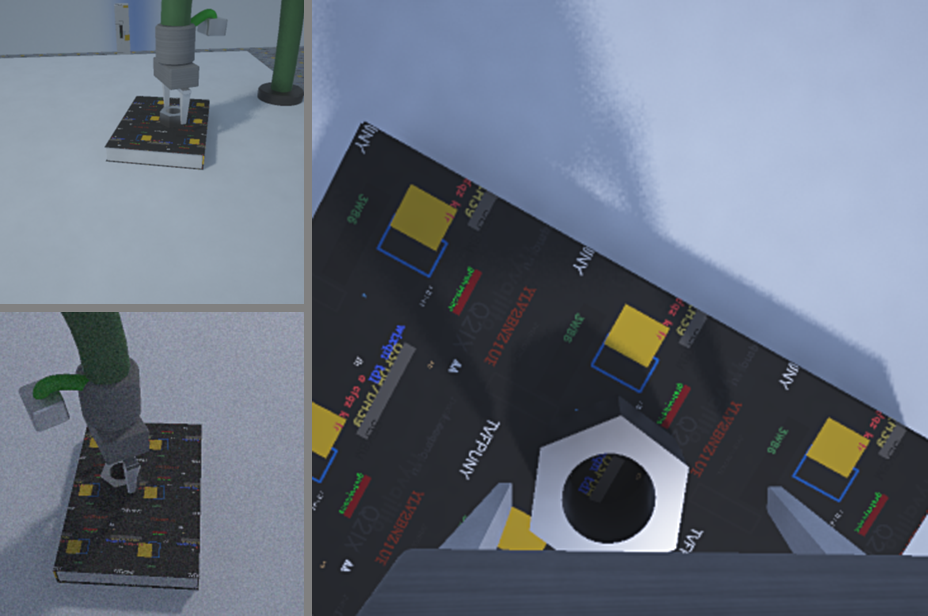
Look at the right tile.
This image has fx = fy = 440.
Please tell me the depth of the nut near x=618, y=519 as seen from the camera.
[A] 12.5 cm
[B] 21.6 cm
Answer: A
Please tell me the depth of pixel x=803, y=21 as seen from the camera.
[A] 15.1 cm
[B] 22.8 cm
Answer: A
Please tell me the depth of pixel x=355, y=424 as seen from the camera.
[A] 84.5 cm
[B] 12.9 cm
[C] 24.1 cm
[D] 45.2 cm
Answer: B
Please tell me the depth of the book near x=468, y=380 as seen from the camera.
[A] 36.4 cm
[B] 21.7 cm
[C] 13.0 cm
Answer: C
